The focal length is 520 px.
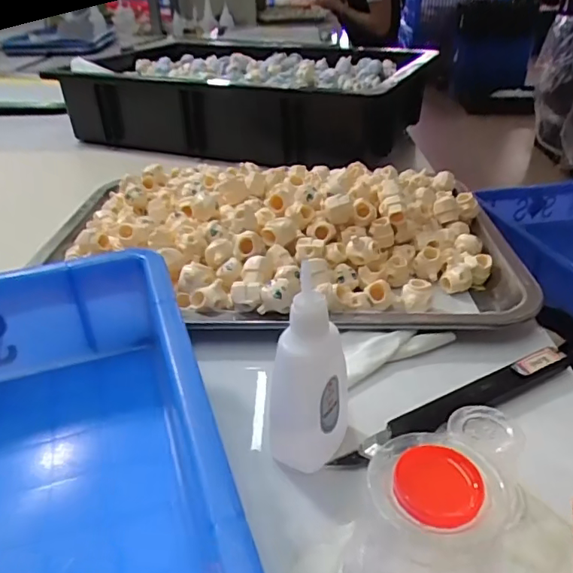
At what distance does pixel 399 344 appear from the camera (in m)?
0.307

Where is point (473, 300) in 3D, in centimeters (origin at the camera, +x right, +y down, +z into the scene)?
(13.0, 1.0, 36.1)

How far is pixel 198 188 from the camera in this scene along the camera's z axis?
45.5cm

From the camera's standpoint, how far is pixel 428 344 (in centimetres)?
31.0

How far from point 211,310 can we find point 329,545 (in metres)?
0.161

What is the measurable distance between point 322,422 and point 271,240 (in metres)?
0.155

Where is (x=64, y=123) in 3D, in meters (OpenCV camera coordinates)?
(-0.324, -0.237, 0.759)

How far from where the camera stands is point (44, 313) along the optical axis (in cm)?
28.6

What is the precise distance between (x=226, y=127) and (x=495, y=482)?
1.852 ft

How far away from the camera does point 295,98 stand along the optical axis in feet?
1.799

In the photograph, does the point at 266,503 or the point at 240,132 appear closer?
the point at 266,503

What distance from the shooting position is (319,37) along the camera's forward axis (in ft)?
4.935

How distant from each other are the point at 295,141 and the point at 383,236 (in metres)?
0.334

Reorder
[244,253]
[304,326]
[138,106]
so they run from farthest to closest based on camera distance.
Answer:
[138,106] > [244,253] > [304,326]

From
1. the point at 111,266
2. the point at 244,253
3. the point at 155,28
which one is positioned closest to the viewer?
the point at 111,266

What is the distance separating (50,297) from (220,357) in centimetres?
10.1

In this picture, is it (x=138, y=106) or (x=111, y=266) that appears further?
(x=138, y=106)

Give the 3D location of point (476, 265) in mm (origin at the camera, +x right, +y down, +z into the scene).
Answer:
(135, -15, 370)

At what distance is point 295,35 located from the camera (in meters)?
1.504

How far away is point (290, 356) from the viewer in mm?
214

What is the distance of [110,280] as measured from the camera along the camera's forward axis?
0.287 m

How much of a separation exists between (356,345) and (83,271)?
15.9 cm

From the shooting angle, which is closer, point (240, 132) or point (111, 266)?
point (111, 266)
